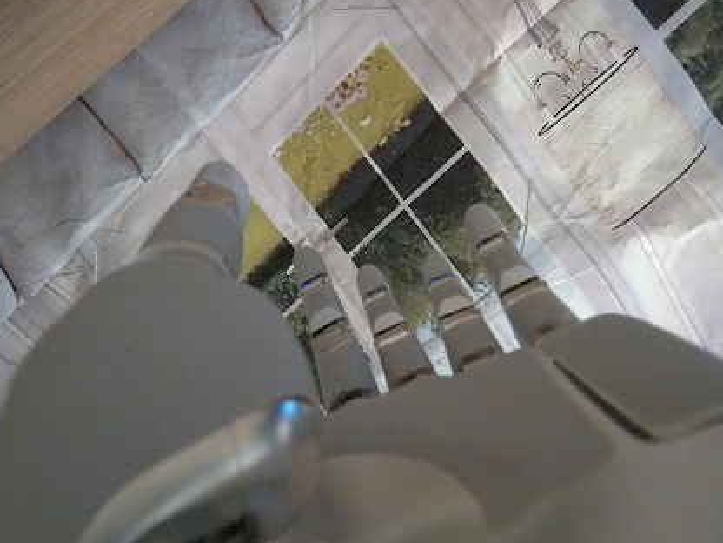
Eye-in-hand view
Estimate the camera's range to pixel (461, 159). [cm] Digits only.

36.5

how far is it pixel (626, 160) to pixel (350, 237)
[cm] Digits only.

26.5

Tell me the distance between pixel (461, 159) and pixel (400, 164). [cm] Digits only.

5.7

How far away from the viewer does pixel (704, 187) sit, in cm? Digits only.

35.2

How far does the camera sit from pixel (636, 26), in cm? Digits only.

35.4

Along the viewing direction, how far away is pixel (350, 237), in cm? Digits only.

39.4

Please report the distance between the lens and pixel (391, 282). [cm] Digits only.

38.3

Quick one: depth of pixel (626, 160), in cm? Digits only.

35.6

